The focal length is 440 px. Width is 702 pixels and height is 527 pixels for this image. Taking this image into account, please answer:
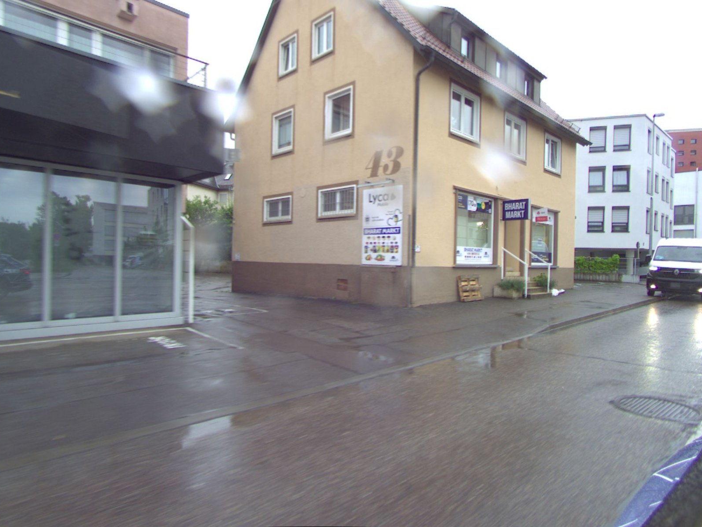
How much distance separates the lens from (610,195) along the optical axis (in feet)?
107

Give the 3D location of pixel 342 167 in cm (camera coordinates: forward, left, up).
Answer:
(1409, 29, 298)

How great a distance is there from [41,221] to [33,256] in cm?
58

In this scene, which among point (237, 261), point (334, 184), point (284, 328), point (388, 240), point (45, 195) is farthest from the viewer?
point (237, 261)

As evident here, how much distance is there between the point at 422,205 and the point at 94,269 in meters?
8.51

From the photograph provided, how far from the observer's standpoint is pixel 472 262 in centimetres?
1462

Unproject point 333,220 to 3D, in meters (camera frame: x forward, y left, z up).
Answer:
(14.35, 0.59, 1.35)

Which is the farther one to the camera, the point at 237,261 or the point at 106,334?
the point at 237,261

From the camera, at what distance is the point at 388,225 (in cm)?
1271

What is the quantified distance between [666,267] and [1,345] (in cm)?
2154

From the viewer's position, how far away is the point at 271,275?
1686 cm

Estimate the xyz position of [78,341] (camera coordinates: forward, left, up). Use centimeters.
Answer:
(691, 452, -123)

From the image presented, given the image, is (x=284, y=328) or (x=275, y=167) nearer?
(x=284, y=328)

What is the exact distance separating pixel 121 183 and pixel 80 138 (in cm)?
171

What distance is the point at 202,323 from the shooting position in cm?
901

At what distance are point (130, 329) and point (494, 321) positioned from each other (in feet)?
26.1

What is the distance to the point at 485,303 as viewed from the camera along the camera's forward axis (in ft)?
44.5

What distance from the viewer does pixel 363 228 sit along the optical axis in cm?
1341

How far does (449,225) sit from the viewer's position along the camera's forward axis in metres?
13.6

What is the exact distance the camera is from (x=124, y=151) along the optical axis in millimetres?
6733

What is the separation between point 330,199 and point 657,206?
30550mm

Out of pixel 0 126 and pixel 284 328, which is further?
pixel 284 328

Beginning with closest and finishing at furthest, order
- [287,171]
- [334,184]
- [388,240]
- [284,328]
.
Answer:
[284,328] < [388,240] < [334,184] < [287,171]
